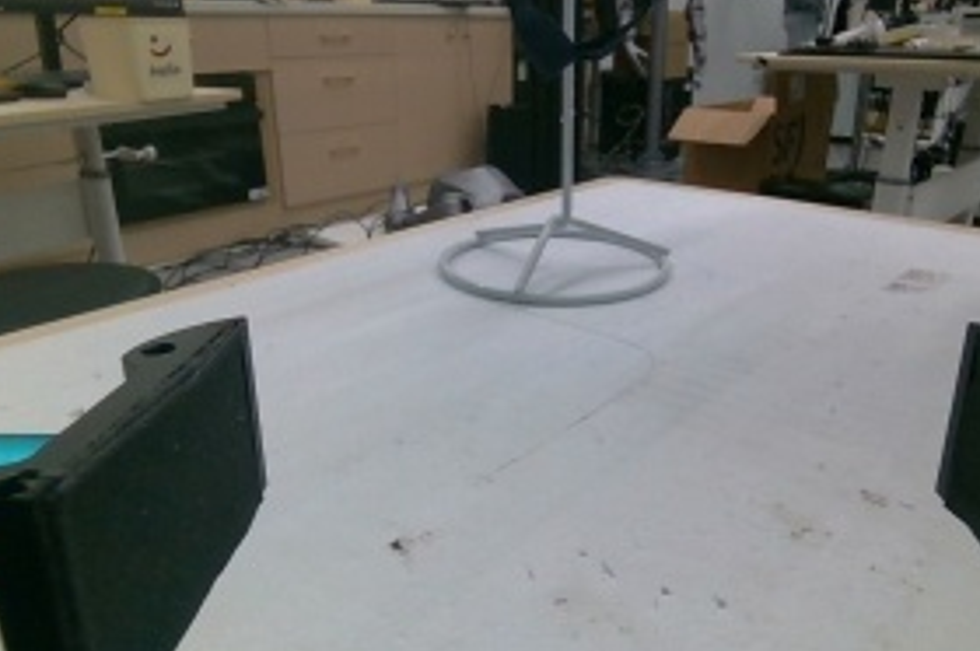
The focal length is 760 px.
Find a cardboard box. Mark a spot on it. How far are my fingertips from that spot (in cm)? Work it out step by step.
Where the fingertips would meet: at (590, 368), depth ≈ 11.4 cm
Cardboard box: at (722, 134), depth ≈ 222.9 cm
Forward = object depth − fingertip depth = 222.9 − 11.4 = 211.5 cm
Right of the fingertips ≈ 56.9 cm
Down from the fingertips ≈ -54.6 cm
Distance = √(forward² + right² + down²) = √(211.5² + 56.9² + (-54.6)²) = 225.7 cm
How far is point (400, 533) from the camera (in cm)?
22.1
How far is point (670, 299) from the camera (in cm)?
40.7
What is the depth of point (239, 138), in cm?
273.9
